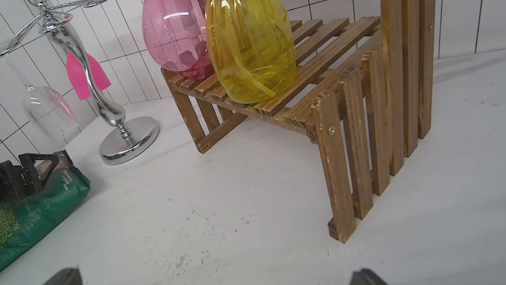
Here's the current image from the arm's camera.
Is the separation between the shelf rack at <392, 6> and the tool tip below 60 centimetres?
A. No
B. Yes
B

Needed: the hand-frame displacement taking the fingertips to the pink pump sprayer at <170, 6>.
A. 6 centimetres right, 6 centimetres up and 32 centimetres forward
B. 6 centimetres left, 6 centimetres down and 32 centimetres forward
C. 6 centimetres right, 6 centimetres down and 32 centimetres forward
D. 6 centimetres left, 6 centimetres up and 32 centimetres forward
D

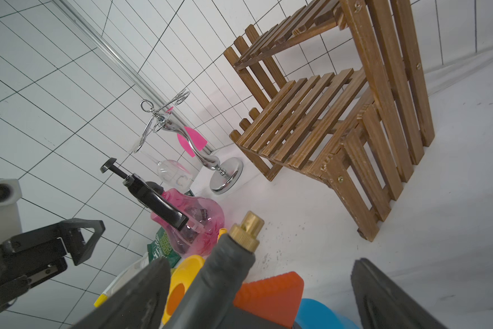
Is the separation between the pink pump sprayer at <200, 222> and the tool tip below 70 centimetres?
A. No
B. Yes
B

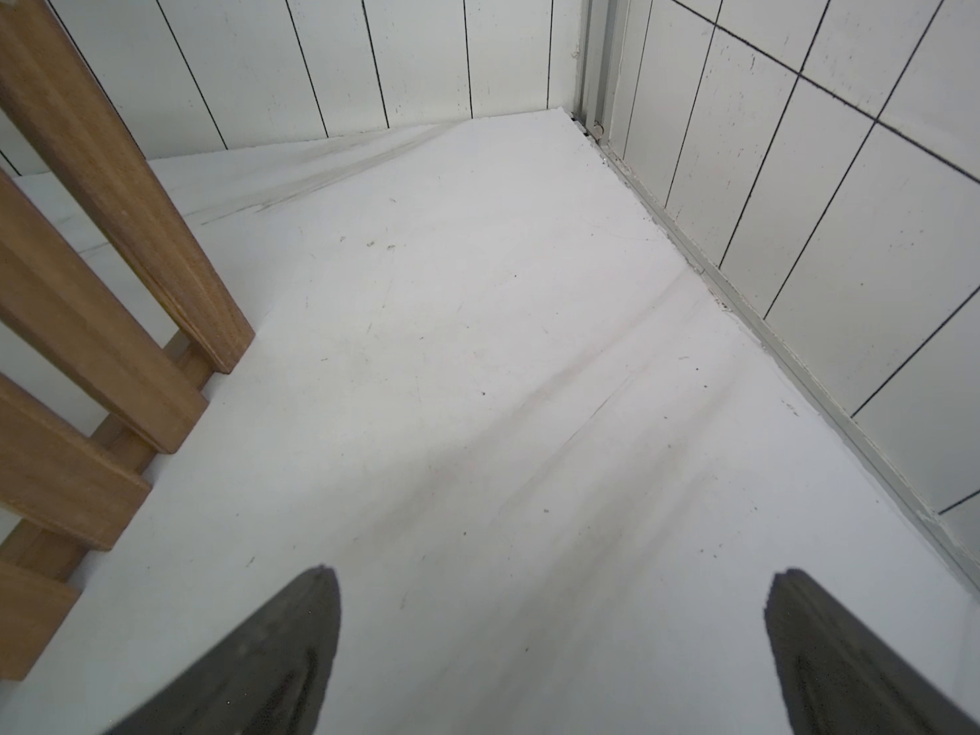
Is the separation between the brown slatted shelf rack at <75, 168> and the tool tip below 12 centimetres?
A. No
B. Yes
A

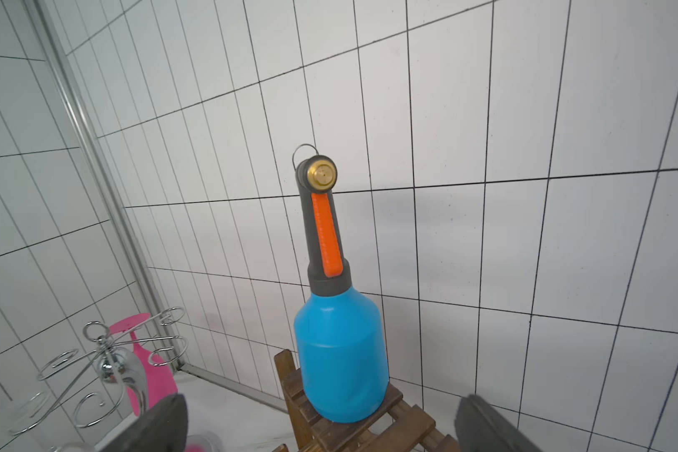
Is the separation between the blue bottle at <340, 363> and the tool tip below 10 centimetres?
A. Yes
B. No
B

